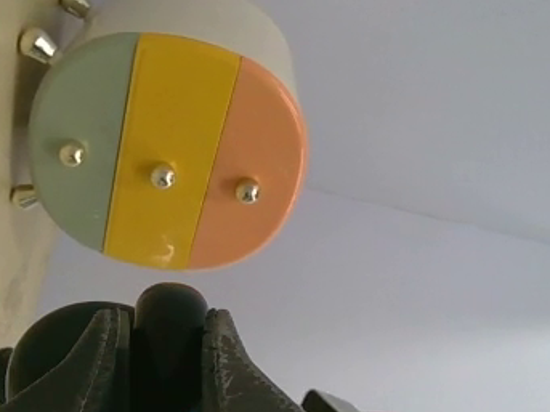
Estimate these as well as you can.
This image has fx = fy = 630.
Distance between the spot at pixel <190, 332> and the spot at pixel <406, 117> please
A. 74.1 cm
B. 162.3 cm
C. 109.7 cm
A
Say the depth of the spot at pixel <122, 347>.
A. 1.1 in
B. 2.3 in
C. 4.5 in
C
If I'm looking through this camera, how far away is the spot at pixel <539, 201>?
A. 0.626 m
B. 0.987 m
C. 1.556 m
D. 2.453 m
B
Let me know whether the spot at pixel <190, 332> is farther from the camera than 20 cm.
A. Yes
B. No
B
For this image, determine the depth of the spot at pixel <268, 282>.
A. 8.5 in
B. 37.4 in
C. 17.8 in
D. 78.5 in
B
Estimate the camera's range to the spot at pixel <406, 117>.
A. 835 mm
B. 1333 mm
A
